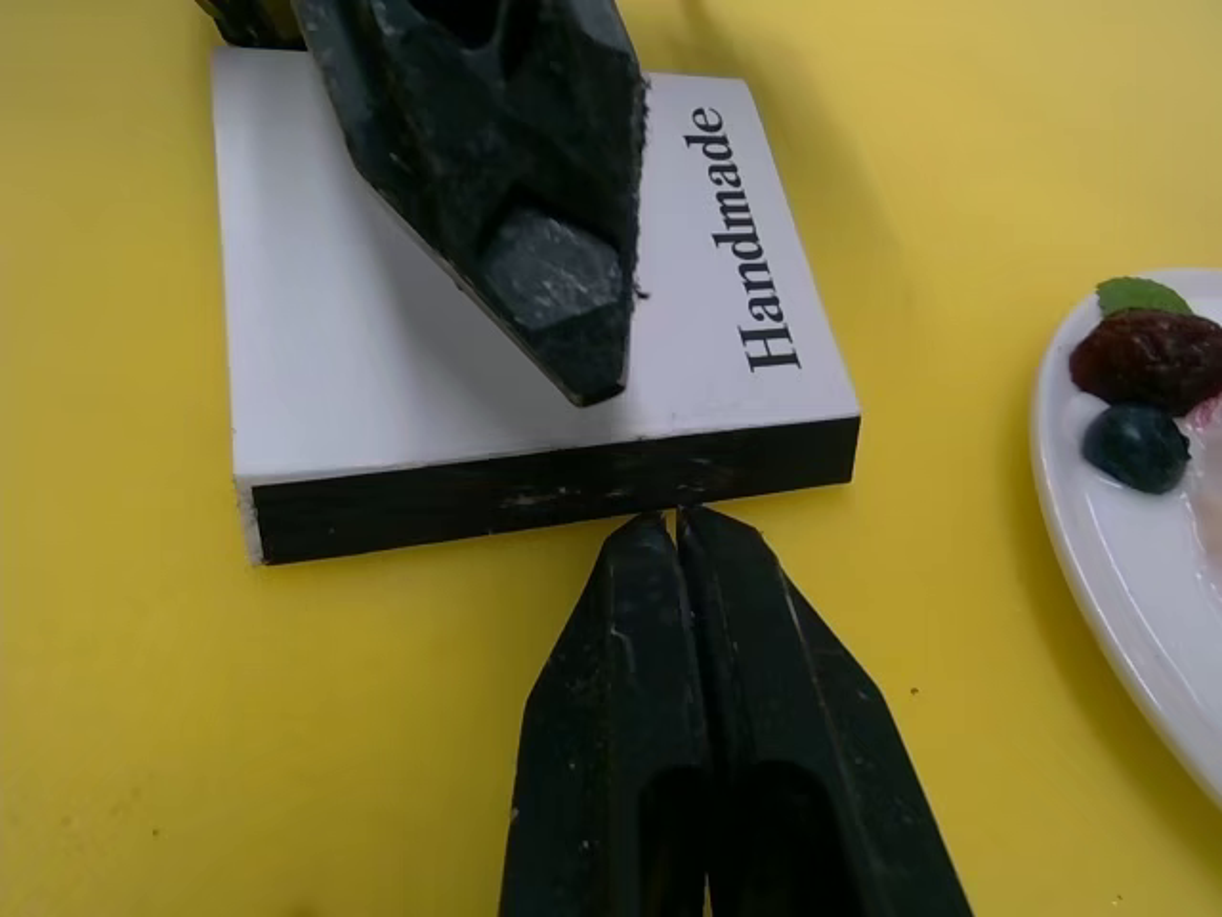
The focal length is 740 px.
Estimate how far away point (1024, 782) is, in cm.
9.8
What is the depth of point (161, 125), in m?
0.12
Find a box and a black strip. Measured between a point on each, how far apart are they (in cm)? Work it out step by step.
Box: at (396, 425), depth ≈ 9.0 cm
Black strip: at (312, 520), depth ≈ 8.8 cm
Gap across the image ≈ 1.5 cm
Depth gap = 9.0 - 8.8 = 0.2 cm
Straight-line distance = √(gap across the image² + depth gap²) = √(1.5² + 0.2²) = 1.5 cm
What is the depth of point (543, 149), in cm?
7.0
